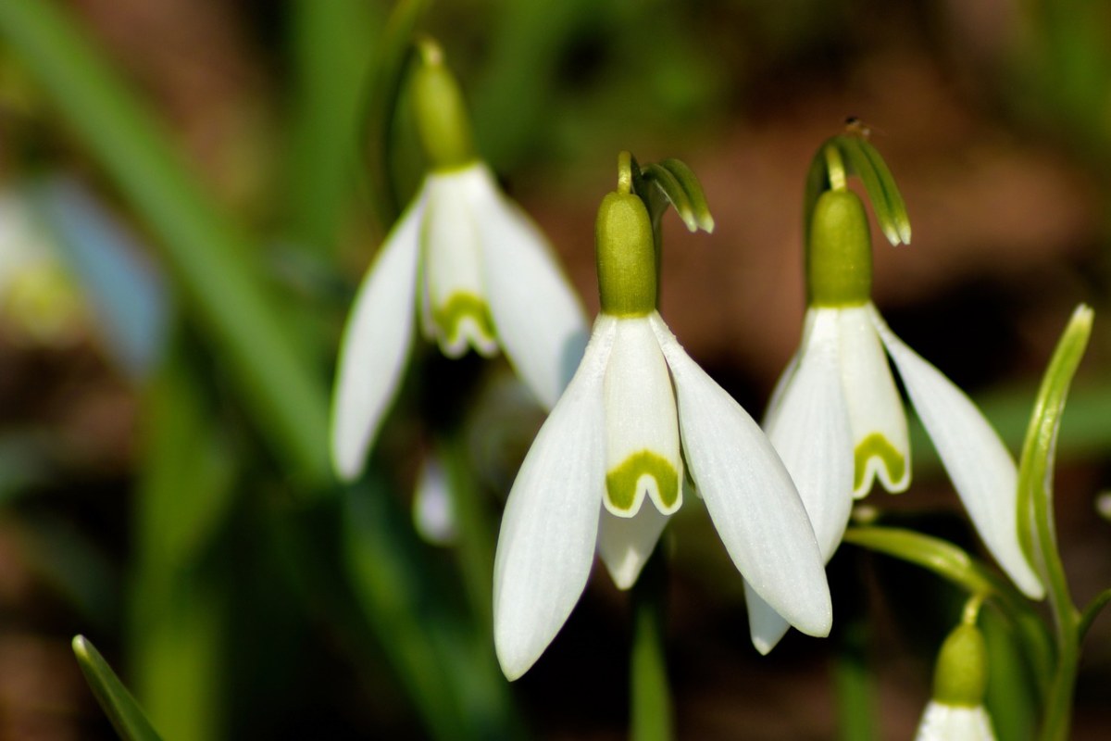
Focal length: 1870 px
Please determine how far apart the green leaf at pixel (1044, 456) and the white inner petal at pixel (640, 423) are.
2.7 cm
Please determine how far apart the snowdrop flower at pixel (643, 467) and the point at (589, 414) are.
0.5 cm
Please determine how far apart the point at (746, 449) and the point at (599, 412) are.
1.0 cm
